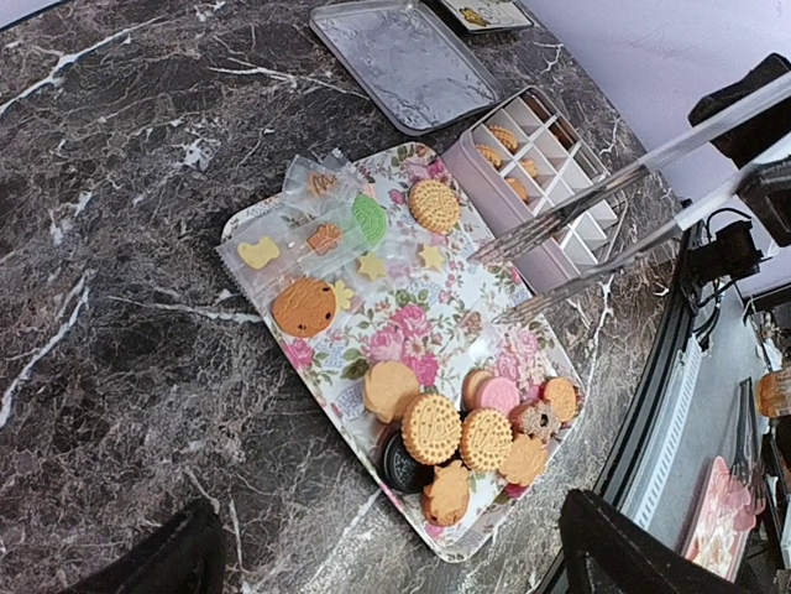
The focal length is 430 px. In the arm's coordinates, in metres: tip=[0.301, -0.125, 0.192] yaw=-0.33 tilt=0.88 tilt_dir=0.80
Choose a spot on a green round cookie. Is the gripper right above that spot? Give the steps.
Green round cookie: at (368, 215)
Going straight down, the gripper lands at: (263, 476)
Error right in the picture ≈ 0.065 m
Error up in the picture ≈ 0.189 m
Picture right, in the arm's axes = (cos(yaw), sin(yaw)) = (cos(-0.33), sin(-0.33)) = (0.946, -0.324)
Picture up, in the arm's axes = (-sin(yaw), cos(yaw)) = (0.324, 0.946)
Move = error right × picture right + error up × picture up = 0.065 × (0.946, -0.324) + 0.189 × (0.324, 0.946) = (0.123, 0.158) m
Goal = tip + move = (0.301, -0.125) + (0.123, 0.158) = (0.424, 0.033) m
Distance to move = √(0.123² + 0.158²) = 0.200 m
Lined up (within 0.02 m)? 0.200 ≥ 0.02, so no
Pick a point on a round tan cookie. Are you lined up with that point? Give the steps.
Round tan cookie: at (391, 389)
Going straight down, the gripper lands at: (263, 476)
Error right in the picture ≈ 0.079 m
Error up in the picture ≈ 0.059 m
Picture right, in the arm's axes = (cos(yaw), sin(yaw)) = (cos(-0.33), sin(-0.33)) = (0.946, -0.324)
Picture up, in the arm's axes = (-sin(yaw), cos(yaw)) = (0.324, 0.946)
Move = error right × picture right + error up × picture up = 0.079 × (0.946, -0.324) + 0.059 × (0.324, 0.946) = (0.094, 0.030) m
Goal = tip + move = (0.301, -0.125) + (0.094, 0.030) = (0.395, -0.095) m
Distance to move = √(0.094² + 0.030²) = 0.099 m
Lined up (within 0.02 m)? 0.099 ≥ 0.02, so no
